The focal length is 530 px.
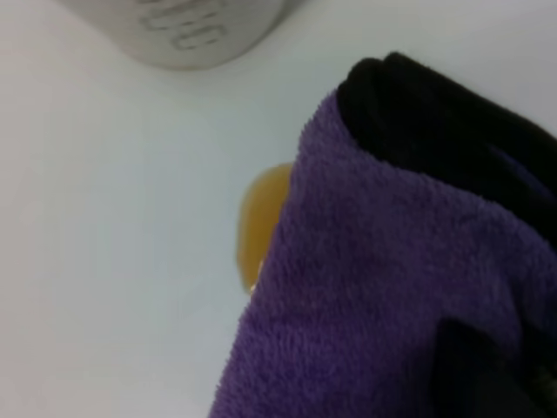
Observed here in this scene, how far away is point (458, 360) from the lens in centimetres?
10.3

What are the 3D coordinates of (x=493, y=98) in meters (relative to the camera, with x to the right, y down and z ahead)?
(0.057, -0.030, 0.138)

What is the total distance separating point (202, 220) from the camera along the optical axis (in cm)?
14.5

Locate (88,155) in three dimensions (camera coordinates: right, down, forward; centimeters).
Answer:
(-5.2, -1.6, 15.1)

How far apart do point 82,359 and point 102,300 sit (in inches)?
0.64

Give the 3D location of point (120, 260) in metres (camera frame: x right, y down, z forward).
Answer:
(-0.042, 0.013, 0.146)

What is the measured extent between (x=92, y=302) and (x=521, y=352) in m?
0.107

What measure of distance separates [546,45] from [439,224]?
0.055 meters

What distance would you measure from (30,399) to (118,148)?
0.072 metres

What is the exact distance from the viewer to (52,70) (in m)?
0.155

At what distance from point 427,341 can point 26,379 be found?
10.6cm

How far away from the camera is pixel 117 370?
5.61 inches

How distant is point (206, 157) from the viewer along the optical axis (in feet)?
0.482

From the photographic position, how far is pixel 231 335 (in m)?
0.140

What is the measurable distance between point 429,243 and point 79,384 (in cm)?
9.8

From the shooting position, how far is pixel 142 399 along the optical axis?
0.140m

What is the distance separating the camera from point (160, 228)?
14.6 centimetres

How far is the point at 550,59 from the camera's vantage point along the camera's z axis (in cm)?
13.6
